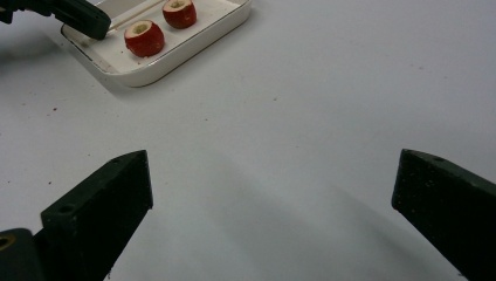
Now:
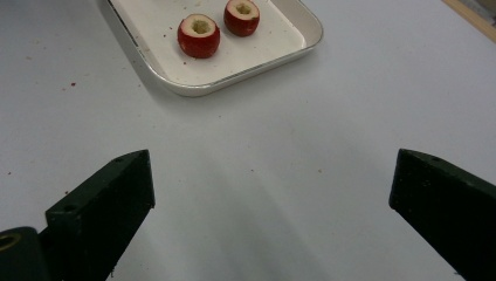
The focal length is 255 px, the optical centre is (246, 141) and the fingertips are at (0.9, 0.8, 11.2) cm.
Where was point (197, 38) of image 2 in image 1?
[137, 37]
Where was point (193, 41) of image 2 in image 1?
[136, 41]
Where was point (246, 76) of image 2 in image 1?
[190, 49]
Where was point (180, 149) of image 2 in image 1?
[141, 125]
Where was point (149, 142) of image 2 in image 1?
[114, 129]
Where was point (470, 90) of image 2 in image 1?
out of view
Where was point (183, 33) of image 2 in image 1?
[126, 38]
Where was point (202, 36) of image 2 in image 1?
[141, 34]
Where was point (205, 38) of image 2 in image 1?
[143, 34]
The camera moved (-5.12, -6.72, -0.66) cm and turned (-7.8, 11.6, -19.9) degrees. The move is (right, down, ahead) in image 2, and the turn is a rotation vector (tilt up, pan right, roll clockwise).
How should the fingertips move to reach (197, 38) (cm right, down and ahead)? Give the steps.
Same point in image 1: (137, 37)
Lens distortion: small
Without the rotation = (137, 37) rotated by (7.8, -11.6, 19.9) degrees = (117, -68)
Parallax in y = -68 - 38 = -106 px
Pixels from centre = -68 - 141 = -209 px
Depth = (focal length × move down - pixels from centre × move ahead) / parallax = (255 × (-6.72) - (-209) × (-0.66)) / (-106) = (-1713.6 - 137.94) / (-106) = -1851.54 / (-106) = 17.5 cm
Right of the camera = (x - centre x) × depth / focal length = (197 - 246) × 17.5 / 255 = -3.4 cm
Down from the camera = (y - centre y) × depth / focal length = (38 - 141) × 17.5 / 255 = -7.1 cm
From the fingertips = (right, down, depth) - fingertips = (-3.4, -7.1, 17.5) - (0.9, 0.8, 11.2) = (-4.3, -7.9, 6.3) cm
Between the fingers? no
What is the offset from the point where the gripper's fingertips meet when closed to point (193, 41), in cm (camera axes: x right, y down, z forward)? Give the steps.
Same point in image 1: (136, 41)
Lens distortion: small
Without the rotation = (136, 41) rotated by (7.8, -11.6, 19.9) degrees = (114, -63)
Parallax in y = -63 - 41 = -104 px
Pixels from centre = -63 - 141 = -204 px
Depth = (focal length × move down - pixels from centre × move ahead) / parallax = (255 × (-6.72) - (-204) × (-0.66)) / (-104) = (-1713.6 - 134.64) / (-104) = -1848.24 / (-104) = 17.8 cm
Right of the camera = (x - centre x) × depth / focal length = (193 - 246) × 17.8 / 255 = -3.7 cm
Down from the camera = (y - centre y) × depth / focal length = (41 - 141) × 17.8 / 255 = -7.0 cm
From the fingertips = (right, down, depth) - fingertips = (-3.7, -7.0, 17.8) - (0.9, 0.8, 11.2) = (-4.6, -7.8, 6.6) cm
Between the fingers? no
